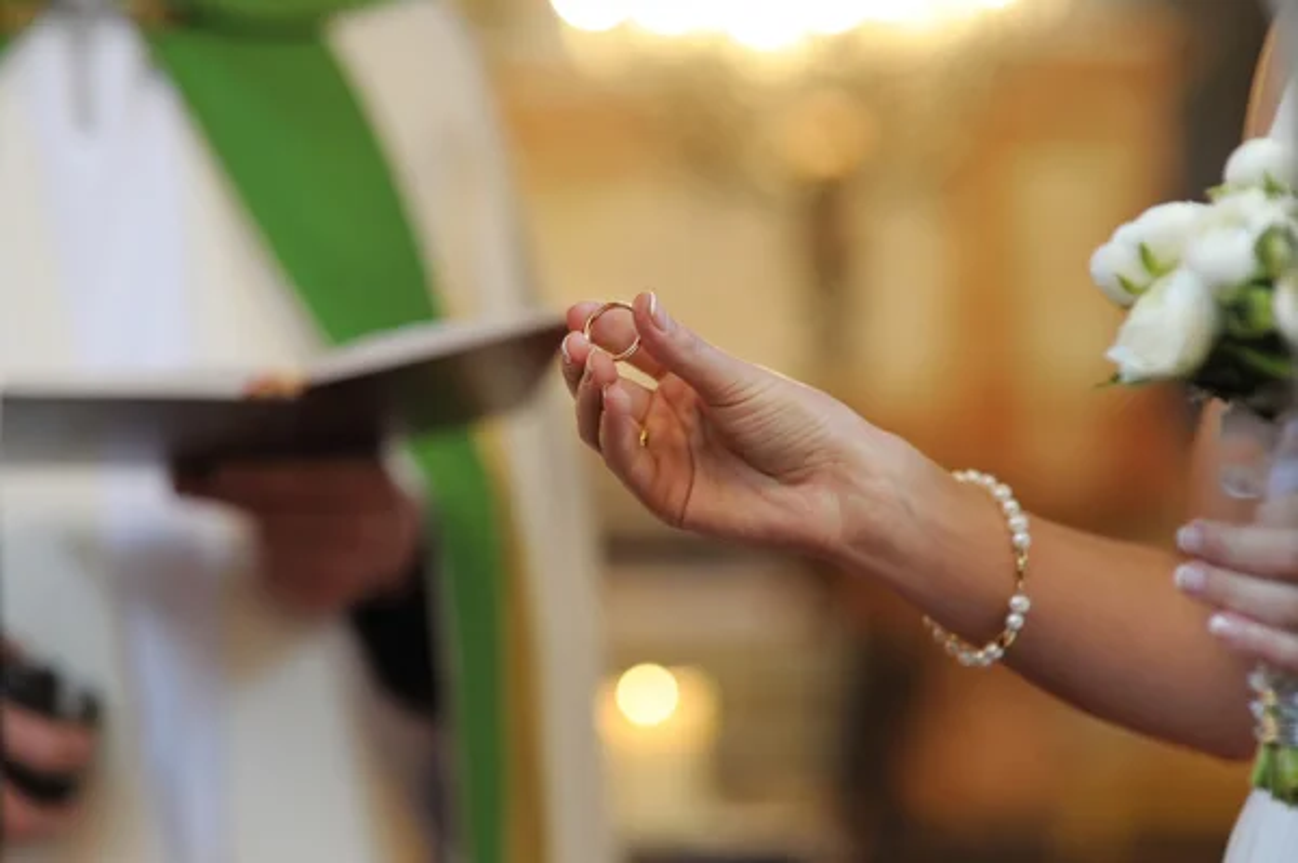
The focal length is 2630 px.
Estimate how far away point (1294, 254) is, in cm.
90.5
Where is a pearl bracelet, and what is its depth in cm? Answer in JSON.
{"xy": [1020, 582], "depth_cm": 105.4}
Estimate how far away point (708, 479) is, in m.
1.035
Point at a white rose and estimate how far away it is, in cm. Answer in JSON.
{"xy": [1167, 332], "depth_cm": 90.7}
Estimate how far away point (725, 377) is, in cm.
97.2
